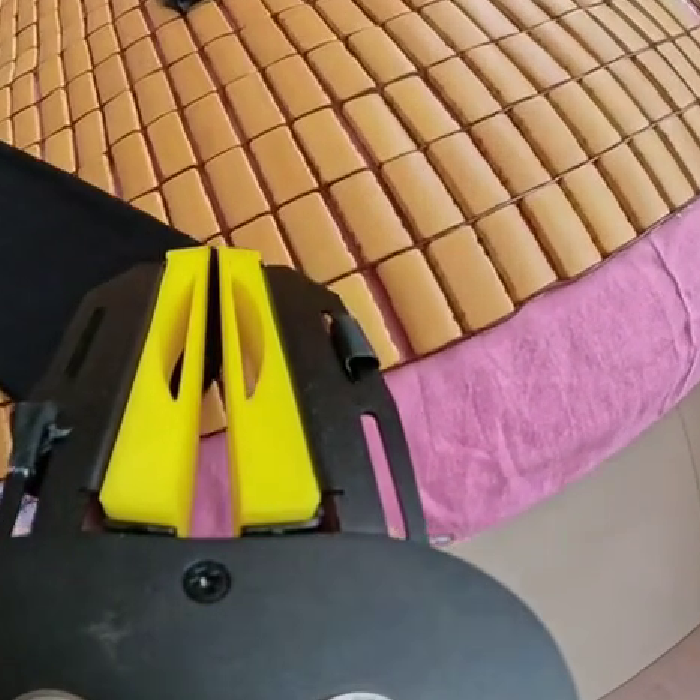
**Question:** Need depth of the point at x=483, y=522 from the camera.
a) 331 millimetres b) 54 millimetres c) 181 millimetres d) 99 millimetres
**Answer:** c

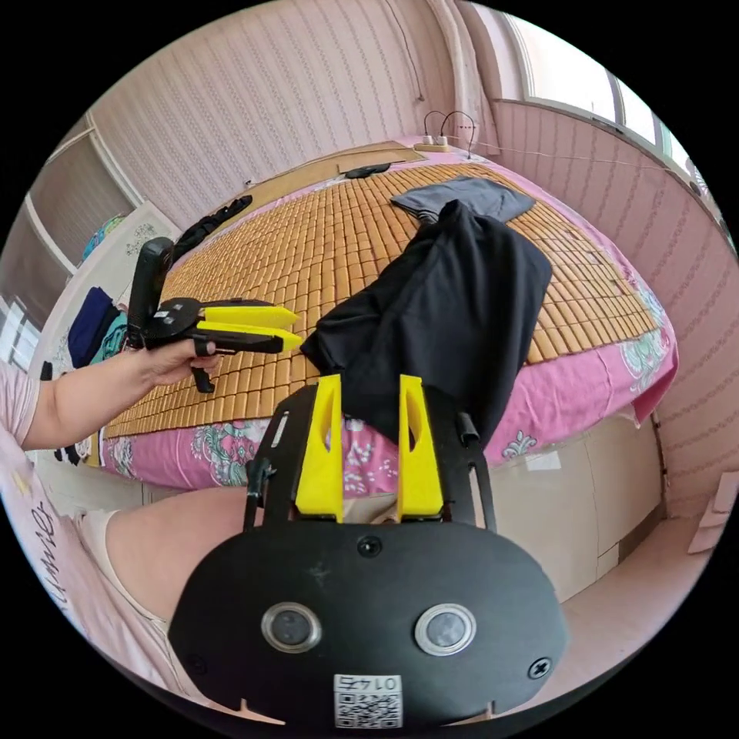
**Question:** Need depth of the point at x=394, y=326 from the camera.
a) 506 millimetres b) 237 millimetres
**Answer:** b

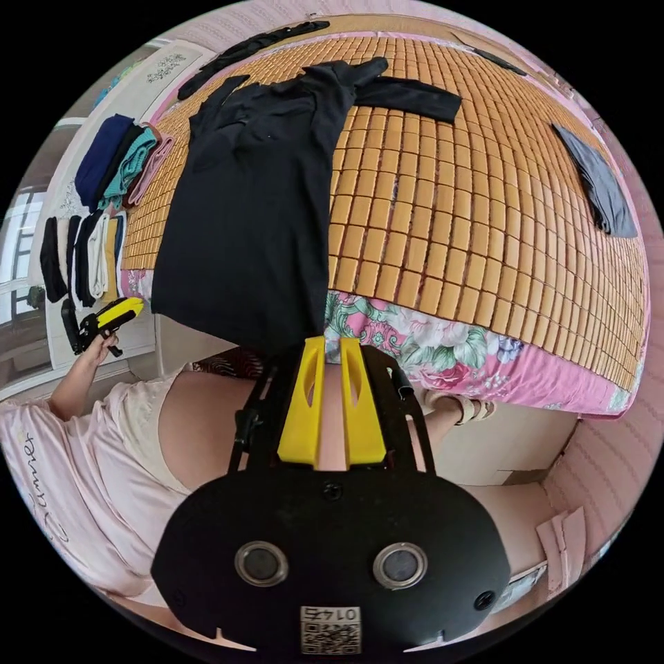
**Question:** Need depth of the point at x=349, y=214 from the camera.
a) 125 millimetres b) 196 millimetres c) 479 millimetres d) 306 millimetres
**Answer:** b

